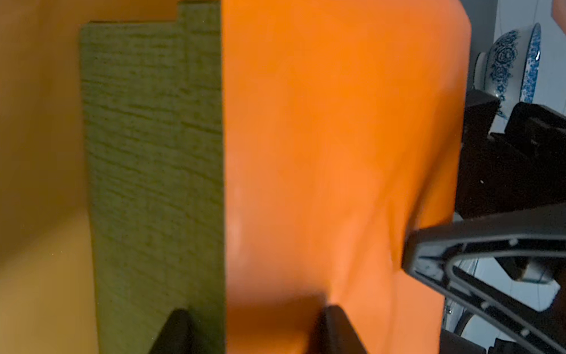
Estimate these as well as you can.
Tell me the distance between the point at (x=12, y=137) and the olive-green gift box near (x=154, y=153). Measure in centimeters. Answer in a sentence.
Answer: The vector from the point at (x=12, y=137) to the olive-green gift box near (x=154, y=153) has a length of 4.2cm.
How far is the point at (x=19, y=125) from me, looking through this camera in centimeters? Answer in a sentence.
Answer: The scene depth at the point at (x=19, y=125) is 9.6cm.
How far does the point at (x=509, y=89) sit from the point at (x=66, y=188) in centimeters? Answer in a sentence.
Answer: The actual distance between the point at (x=66, y=188) and the point at (x=509, y=89) is close to 48.4cm.
